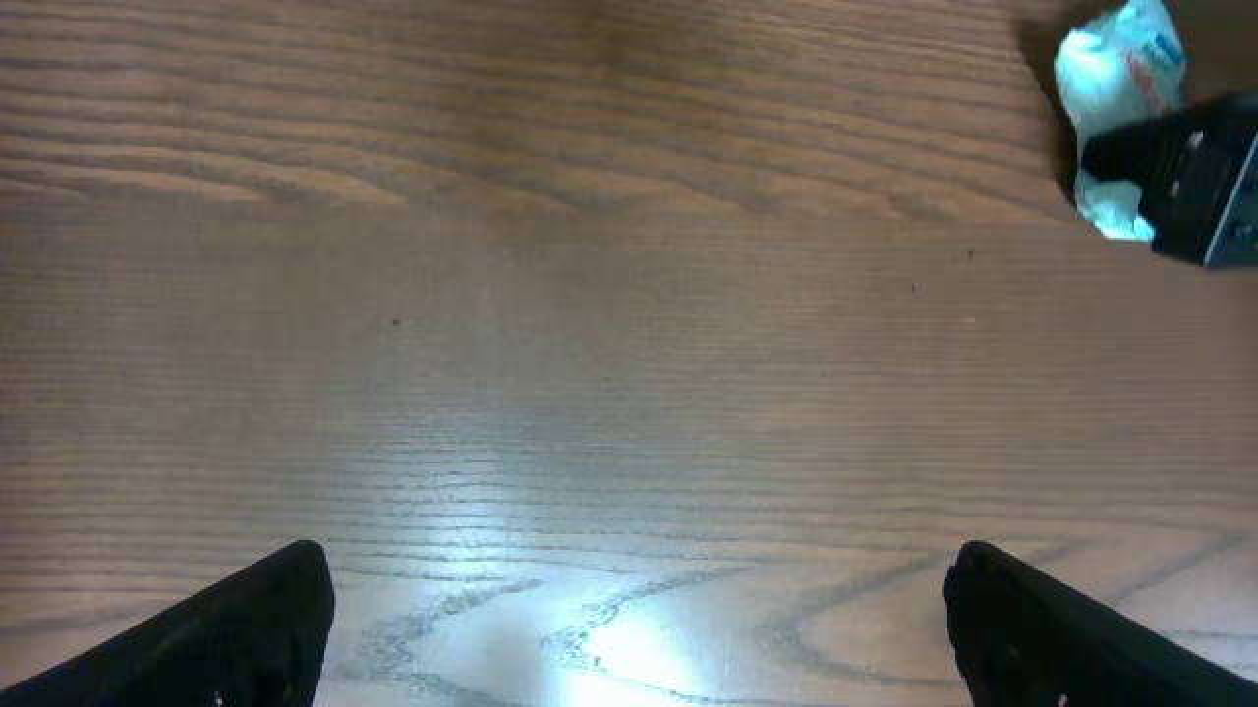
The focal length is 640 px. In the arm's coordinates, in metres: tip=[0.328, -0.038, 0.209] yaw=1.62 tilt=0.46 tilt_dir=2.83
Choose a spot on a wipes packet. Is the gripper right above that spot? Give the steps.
Wipes packet: pixel (1121, 65)
Where the gripper would land: (554, 411)
Gap right in the picture ≈ 0.270 m
Gap up in the picture ≈ 0.171 m
Picture right, in the arm's axes = (cos(yaw), sin(yaw)) = (cos(1.62), sin(1.62)) = (-0.049, 0.999)
Picture up, in the arm's axes = (-sin(yaw), cos(yaw)) = (-0.999, -0.049)
Move = gap right × picture right + gap up × picture up = 0.270 × (-0.049, 0.999) + 0.171 × (-0.999, -0.049) = (-0.184, 0.261) m
Target = tip + move = (0.328, -0.038) + (-0.184, 0.261) = (0.144, 0.223) m
Length of the move = √((-0.184)² + 0.261²) = 0.319 m
Lined up (within 0.02 m)? 0.319 ≥ 0.02, so no
